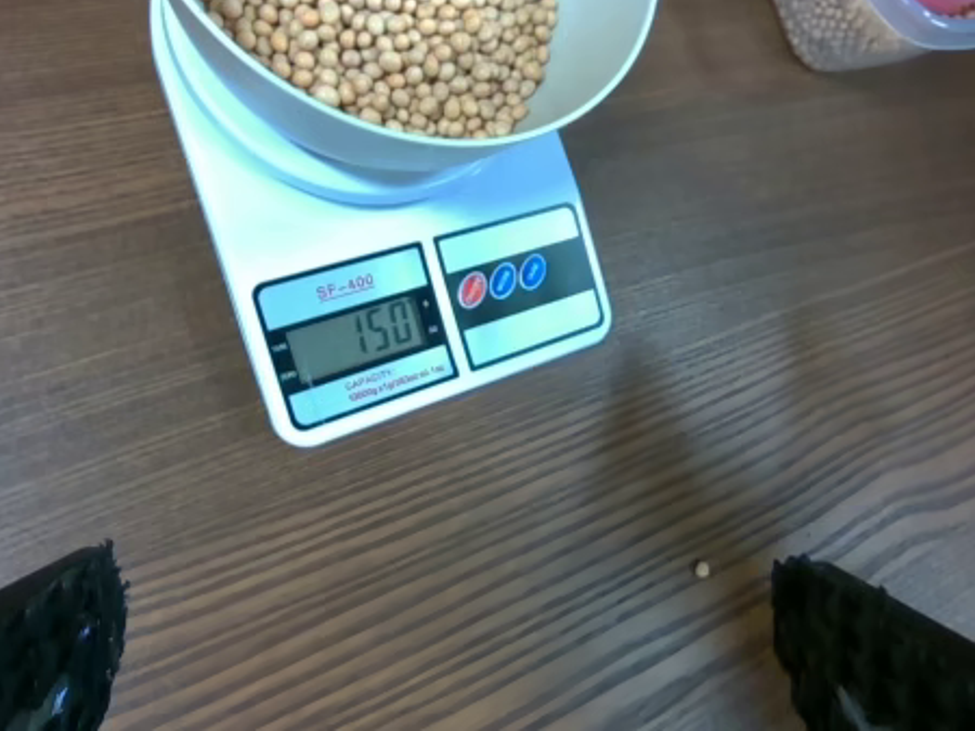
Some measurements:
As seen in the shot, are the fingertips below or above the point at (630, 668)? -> In the shot, the fingertips are above the point at (630, 668).
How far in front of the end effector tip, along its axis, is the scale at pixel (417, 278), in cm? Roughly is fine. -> Still 19 cm.
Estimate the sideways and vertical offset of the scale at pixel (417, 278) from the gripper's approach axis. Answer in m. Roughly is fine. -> Shift 0.02 m left and 0.03 m down.
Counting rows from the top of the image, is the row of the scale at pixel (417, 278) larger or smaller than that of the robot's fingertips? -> The row number is smaller for the scale at pixel (417, 278).
